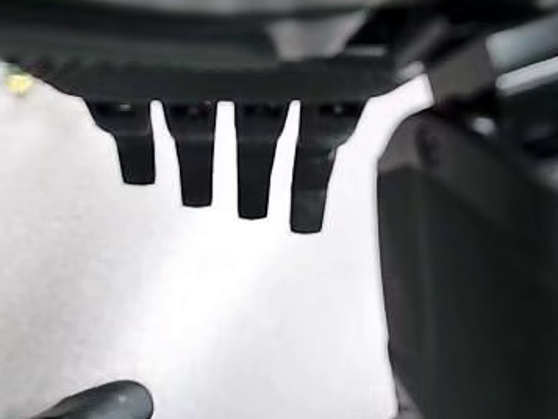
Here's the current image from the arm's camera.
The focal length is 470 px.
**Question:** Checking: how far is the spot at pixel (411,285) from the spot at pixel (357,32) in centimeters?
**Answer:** 4

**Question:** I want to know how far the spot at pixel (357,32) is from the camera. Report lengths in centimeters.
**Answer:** 6

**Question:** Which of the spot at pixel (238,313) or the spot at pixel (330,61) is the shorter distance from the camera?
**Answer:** spot at pixel (330,61)

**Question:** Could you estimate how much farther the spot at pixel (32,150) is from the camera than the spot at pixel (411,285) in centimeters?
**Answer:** 46

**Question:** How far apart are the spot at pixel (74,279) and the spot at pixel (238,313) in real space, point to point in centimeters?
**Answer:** 19

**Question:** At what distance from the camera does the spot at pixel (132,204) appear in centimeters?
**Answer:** 56

